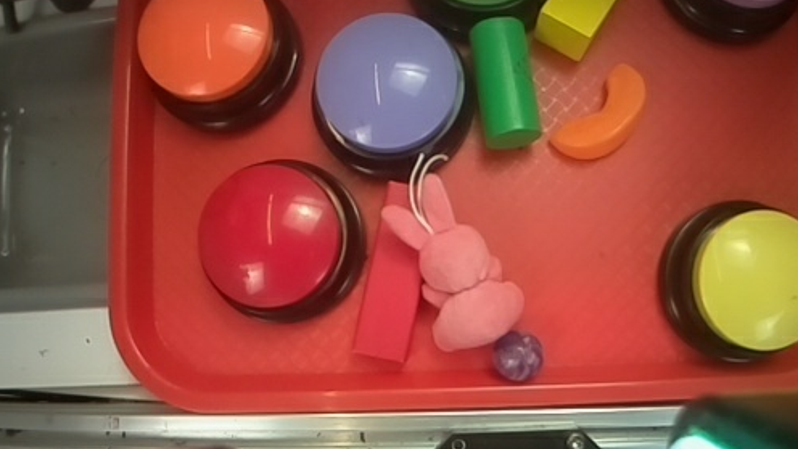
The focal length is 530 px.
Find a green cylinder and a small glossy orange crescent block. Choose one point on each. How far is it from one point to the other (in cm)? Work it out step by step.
Green cylinder: pixel (504, 81), depth ≈ 26.7 cm
Small glossy orange crescent block: pixel (602, 116), depth ≈ 28.2 cm
Difference across the image ≈ 5.5 cm
Depth difference = 28.2 - 26.7 = 1.5 cm
Total distance = √(difference across the image² + depth difference²) = √(5.5² + 1.5²) = 5.7 cm
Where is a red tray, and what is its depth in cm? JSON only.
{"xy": [628, 301], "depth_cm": 29.0}
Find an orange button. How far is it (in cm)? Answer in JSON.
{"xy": [206, 34], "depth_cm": 26.7}
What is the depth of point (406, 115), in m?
0.259
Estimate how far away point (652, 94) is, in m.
0.296
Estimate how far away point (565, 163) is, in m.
0.291
